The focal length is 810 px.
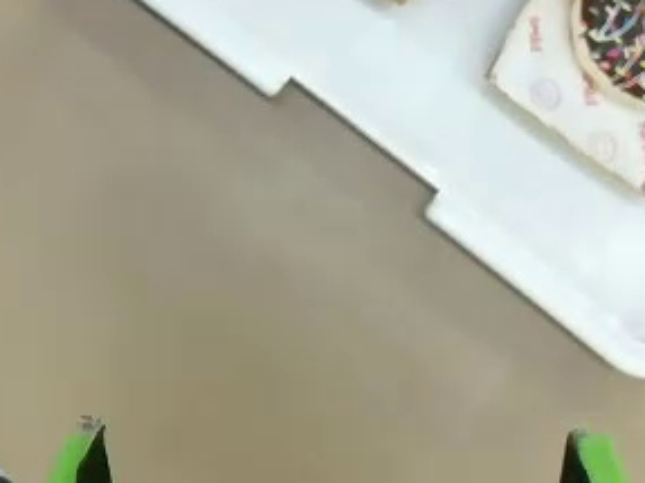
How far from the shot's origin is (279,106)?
43.3 cm

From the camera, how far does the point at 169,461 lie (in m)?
0.43

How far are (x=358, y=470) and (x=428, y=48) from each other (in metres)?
0.24

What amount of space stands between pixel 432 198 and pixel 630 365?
146 mm

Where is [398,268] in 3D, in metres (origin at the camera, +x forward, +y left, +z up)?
(0.441, -0.042, -0.015)

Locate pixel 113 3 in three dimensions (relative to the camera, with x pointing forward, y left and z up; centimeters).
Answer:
(42.3, 11.4, 13.0)

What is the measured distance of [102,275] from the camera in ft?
1.39

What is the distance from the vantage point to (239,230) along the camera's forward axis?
17.01 inches

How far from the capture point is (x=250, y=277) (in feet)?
1.42

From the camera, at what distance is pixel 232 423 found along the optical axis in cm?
43.3

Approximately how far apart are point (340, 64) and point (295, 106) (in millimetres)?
33

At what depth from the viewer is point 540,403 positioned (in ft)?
1.48

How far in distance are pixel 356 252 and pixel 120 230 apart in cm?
12.7

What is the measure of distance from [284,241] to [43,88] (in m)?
0.16

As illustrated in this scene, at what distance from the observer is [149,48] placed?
0.42m

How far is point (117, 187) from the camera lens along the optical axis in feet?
1.39

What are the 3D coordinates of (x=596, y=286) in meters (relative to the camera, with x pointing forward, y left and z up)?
(0.445, -0.156, -0.026)

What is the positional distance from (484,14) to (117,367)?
0.919ft
